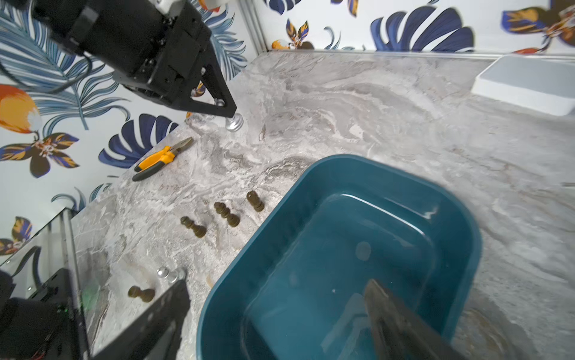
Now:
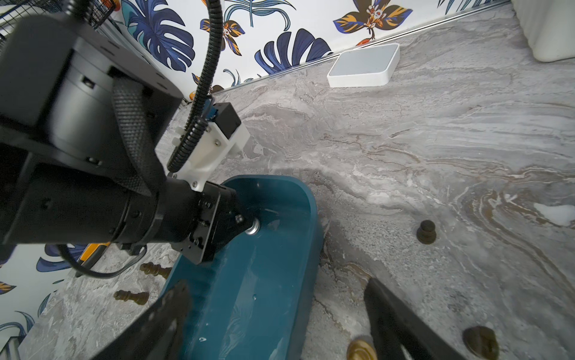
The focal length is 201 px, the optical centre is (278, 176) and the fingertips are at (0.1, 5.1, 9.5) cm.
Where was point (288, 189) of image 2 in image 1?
[407, 189]
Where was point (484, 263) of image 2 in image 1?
out of view
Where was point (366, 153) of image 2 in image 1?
[517, 191]
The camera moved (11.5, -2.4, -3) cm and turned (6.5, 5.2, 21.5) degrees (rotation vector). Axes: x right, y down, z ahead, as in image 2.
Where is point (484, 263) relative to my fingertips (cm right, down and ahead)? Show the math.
Same point in image 1: out of view, so can't triangulate
Depth ≈ 16.8 cm
Right of the camera ≈ 17.3 cm
Down from the camera ≈ 6.8 cm
Offset = (right, down, depth) - fingertips = (17.3, 6.8, 16.8) - (0.1, 5.1, 9.5) = (17.2, 1.7, 7.3) cm
Between the fingers? no
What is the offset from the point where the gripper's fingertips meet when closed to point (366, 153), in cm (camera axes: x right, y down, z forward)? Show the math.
Same point in image 1: (517, 191)
Lens distortion: small
With the camera's turn undone = (517, 191) rotated by (-6.5, -5.2, -21.5) degrees = (470, 134)
Shift in x = 470 - 366 = 104 px
Pixels from centre = 470 - 278 = 192 px
Depth = (focal length * move right - pixels from centre * move ahead) / shift = (201 * 11.5 - 192 * (-3)) / 104 = (2311.5 - (-576)) / 104 = 2887.5 / 104 = 27.8 cm
Right of the camera ≈ 12.2 cm
Down from the camera ≈ -2.9 cm
Offset = (right, down, depth) - fingertips = (12.2, -2.9, 27.8) - (0.1, 5.1, 9.5) = (12.1, -8.0, 18.3) cm
Between the fingers? no
